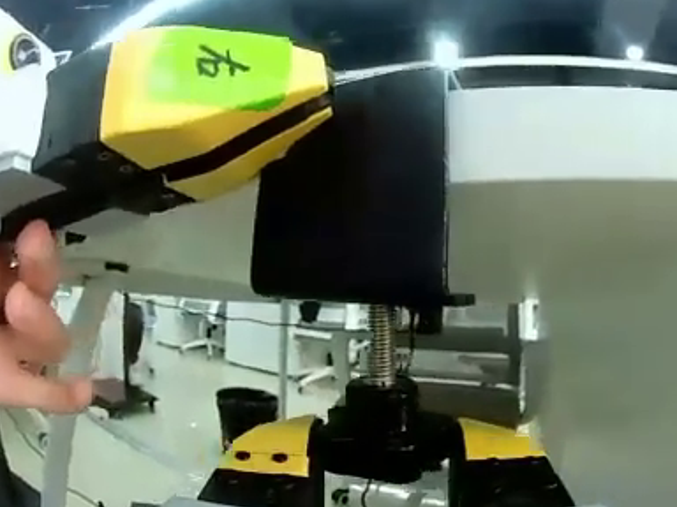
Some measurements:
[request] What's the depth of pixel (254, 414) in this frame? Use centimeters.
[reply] 124.6 centimeters
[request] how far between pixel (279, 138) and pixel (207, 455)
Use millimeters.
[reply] 1562 millimeters
